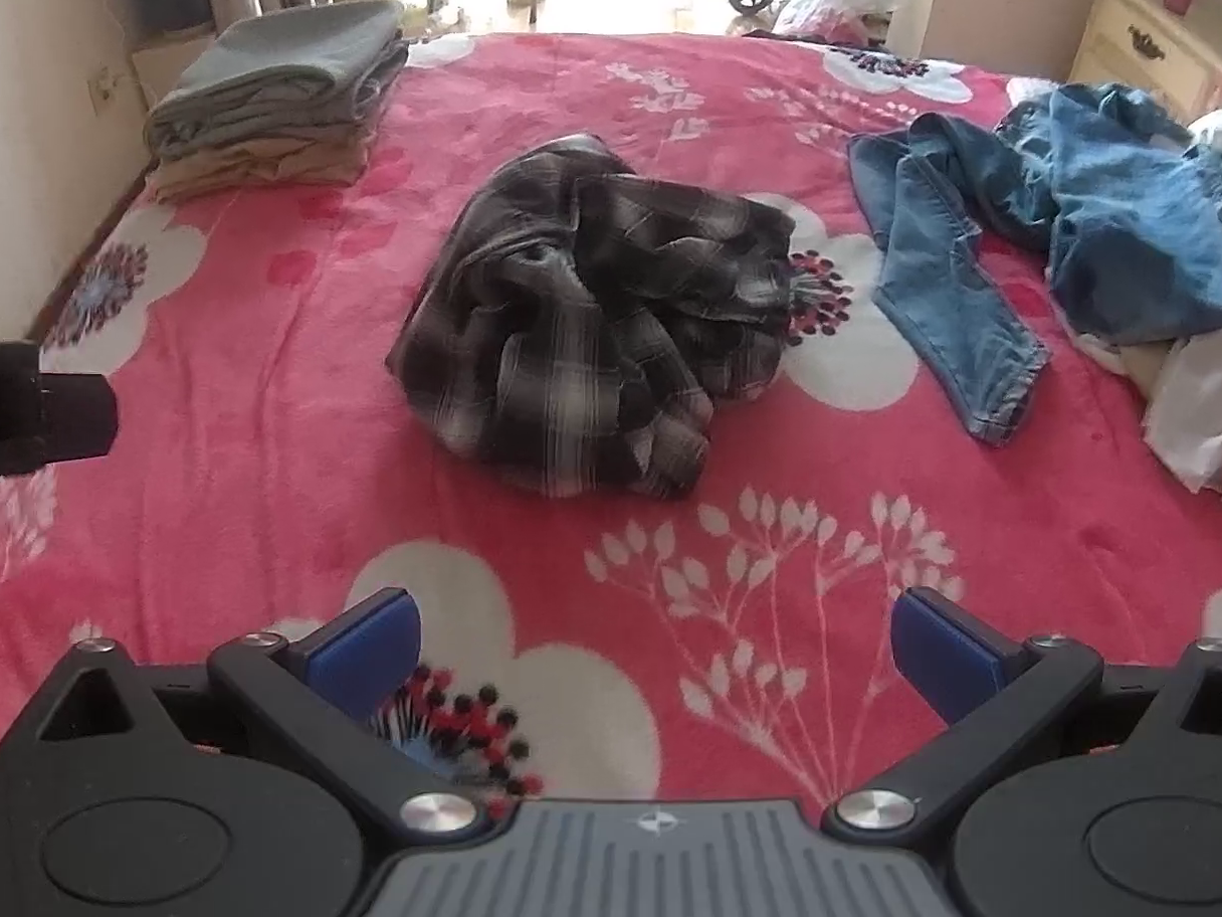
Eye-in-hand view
Operator: Seen through the back of a slide of this image, which side holds the dresser, right or left?
Robot: left
Operator: Which vertical rule-of-thirds line is the dresser farther from: right or left?
Robot: left
